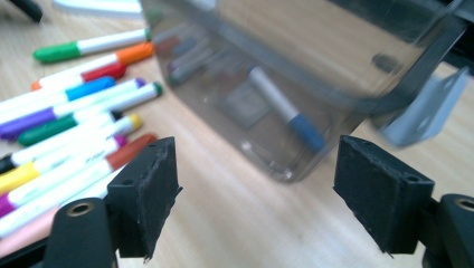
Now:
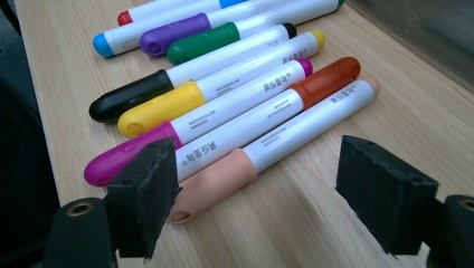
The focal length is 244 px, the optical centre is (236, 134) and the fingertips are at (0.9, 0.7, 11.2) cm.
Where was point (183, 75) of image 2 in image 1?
[28, 155]
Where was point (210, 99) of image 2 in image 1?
[43, 172]
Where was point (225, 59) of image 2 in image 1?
[62, 141]
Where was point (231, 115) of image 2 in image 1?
[57, 183]
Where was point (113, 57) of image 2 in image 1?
out of view
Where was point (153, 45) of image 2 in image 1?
[8, 134]
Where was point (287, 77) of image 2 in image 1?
[105, 151]
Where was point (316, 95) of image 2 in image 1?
[122, 161]
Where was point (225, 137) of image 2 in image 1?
[48, 200]
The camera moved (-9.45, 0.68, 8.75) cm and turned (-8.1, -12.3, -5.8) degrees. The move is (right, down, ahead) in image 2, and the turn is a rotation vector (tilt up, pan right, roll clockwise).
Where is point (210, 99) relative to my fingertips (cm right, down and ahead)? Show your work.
Match in image 1: (43, 172)
Lens distortion: small
Corrected for the turn = (43, 172) rotated by (8.1, 12.3, 5.8) degrees = (117, 120)
Shift in x = 117 - 210 = -93 px
Pixels from centre = 117 - 236 = -119 px
Depth = (focal length × move right - pixels from centre × move ahead) / shift = (244 × (-9.45) - (-119) × 8.75) / (-93) = (-2305.8 - (-1041.25)) / (-93) = -1264.55 / (-93) = 13.6 cm
Right of the camera = (x - centre x) × depth / focal length = (210 - 236) × 13.6 / 244 = -1.4 cm
Down from the camera = (y - centre y) × depth / focal length = (99 - 134) × 13.6 / 244 = -2.0 cm
From the fingertips = (right, down, depth) - fingertips = (-1.4, -2.0, 13.6) - (0.9, 0.7, 11.2) = (-2.3, -2.7, 2.4) cm
If I closed now, would that point be between the fingertips? no
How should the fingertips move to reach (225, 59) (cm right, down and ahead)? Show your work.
Match in image 1: (62, 141)
Lens distortion: small
Corrected for the turn = (62, 141) rotated by (8.1, 12.3, 5.8) degrees = (132, 94)
Shift in x = 132 - 225 = -93 px
Pixels from centre = 132 - 236 = -104 px
Depth = (focal length × move right - pixels from centre × move ahead) / shift = (244 × (-9.45) - (-104) × 8.75) / (-93) = (-2305.8 - (-910)) / (-93) = -1395.8 / (-93) = 15.0 cm
Right of the camera = (x - centre x) × depth / focal length = (225 - 236) × 15.0 / 244 = -0.7 cm
Down from the camera = (y - centre y) × depth / focal length = (59 - 134) × 15.0 / 244 = -4.6 cm
From the fingertips = (right, down, depth) - fingertips = (-0.7, -4.6, 15.0) - (0.9, 0.7, 11.2) = (-1.6, -5.3, 3.8) cm
If I closed now, would that point be between the fingertips? no
